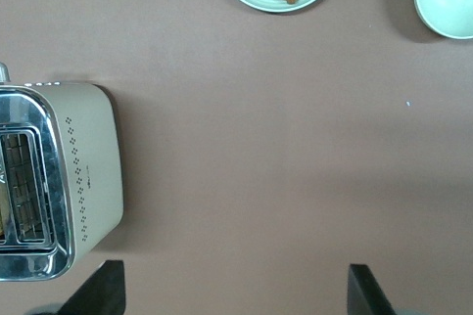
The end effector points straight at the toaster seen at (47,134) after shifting 24 centimeters to the left and 5 centimeters up.
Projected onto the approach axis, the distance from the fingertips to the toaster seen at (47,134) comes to 29 centimeters.
